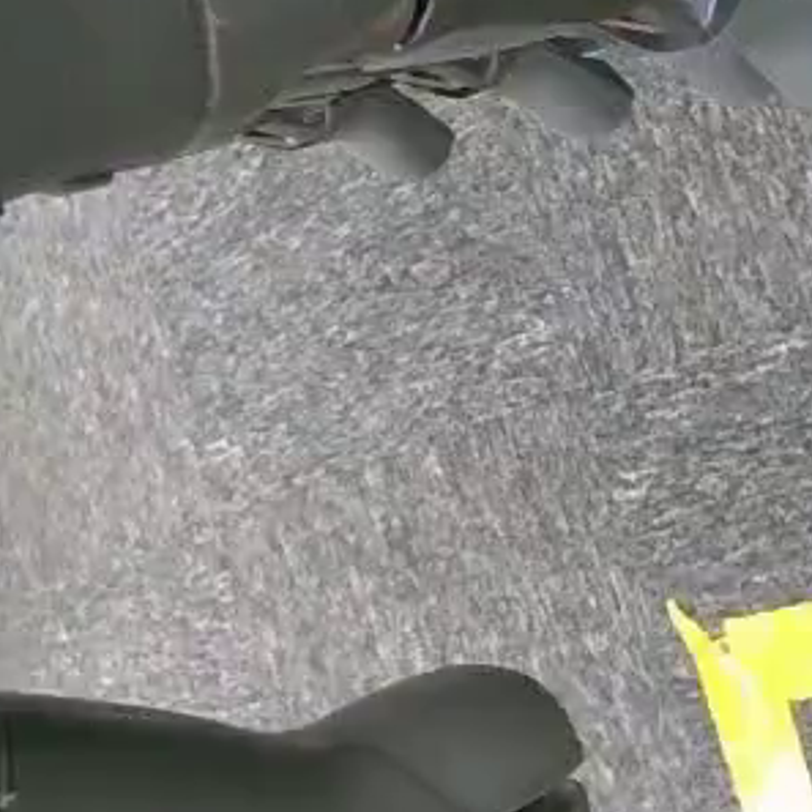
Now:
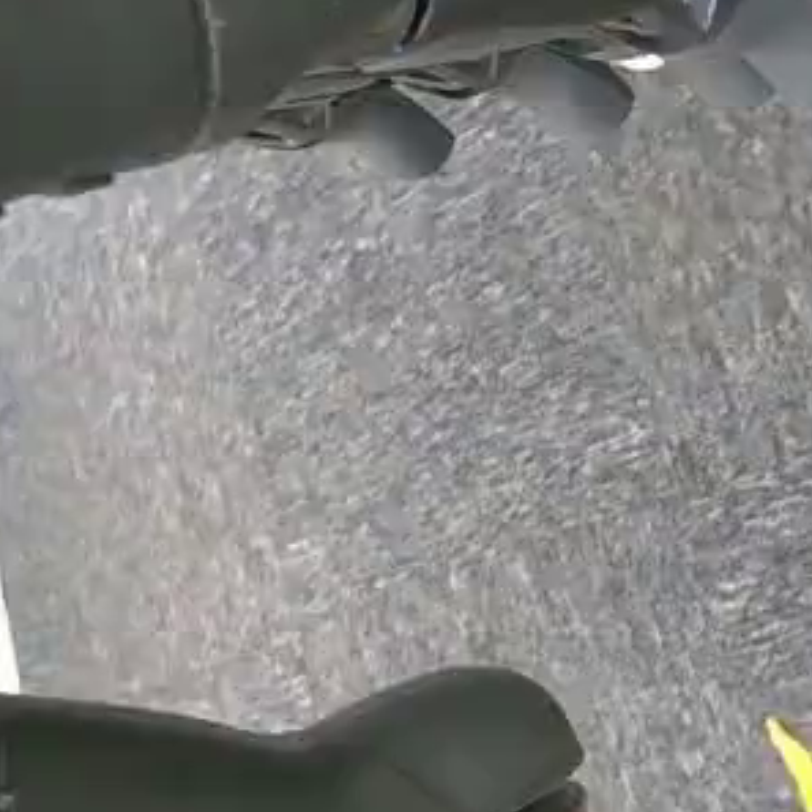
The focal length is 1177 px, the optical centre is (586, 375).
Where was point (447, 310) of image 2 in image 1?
[359, 209]
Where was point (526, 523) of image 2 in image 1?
[438, 419]
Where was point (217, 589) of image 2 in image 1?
[137, 489]
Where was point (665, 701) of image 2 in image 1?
[572, 586]
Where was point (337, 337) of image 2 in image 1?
[251, 237]
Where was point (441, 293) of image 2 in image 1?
[353, 193]
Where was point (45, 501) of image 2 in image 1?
out of view
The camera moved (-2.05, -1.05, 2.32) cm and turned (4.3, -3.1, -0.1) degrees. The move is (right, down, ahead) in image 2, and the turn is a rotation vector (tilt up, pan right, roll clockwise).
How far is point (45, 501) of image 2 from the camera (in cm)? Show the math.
In image 1: out of view, so can't triangulate
Depth ≈ 139.8 cm
